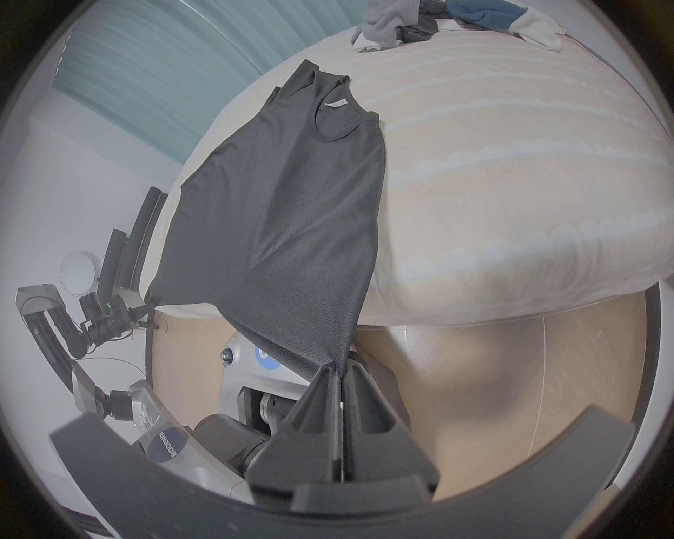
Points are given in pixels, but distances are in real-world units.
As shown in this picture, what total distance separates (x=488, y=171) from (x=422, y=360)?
0.482 metres

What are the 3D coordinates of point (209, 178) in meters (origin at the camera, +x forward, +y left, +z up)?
(0.340, 0.297, 0.213)

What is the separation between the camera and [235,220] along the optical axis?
0.239m

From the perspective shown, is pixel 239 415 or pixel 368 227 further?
pixel 239 415

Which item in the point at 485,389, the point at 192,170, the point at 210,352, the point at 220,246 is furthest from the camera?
the point at 210,352

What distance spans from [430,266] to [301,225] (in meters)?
0.117

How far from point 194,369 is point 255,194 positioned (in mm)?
1321

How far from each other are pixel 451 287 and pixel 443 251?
2.7 centimetres

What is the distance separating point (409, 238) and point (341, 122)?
17.1 centimetres

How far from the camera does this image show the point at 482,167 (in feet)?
0.335

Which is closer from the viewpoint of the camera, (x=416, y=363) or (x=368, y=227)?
(x=368, y=227)

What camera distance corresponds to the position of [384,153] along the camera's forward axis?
0.145 metres

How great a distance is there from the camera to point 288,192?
7.42 inches

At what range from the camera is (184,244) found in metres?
0.310

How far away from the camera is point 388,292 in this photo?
0.138 metres

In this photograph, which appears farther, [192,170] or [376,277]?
[192,170]

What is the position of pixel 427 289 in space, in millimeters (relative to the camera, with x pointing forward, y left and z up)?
(123, -66, -14)

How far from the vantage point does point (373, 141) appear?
0.501ft

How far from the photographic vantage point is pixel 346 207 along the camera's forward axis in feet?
0.466

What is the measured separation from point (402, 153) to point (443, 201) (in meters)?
0.062

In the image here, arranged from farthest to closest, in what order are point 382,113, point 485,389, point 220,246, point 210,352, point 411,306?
point 210,352 → point 485,389 → point 220,246 → point 382,113 → point 411,306

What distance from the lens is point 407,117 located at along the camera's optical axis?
0.487 feet

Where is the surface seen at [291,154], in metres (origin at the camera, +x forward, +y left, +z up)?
(0.196, 0.056, 0.141)
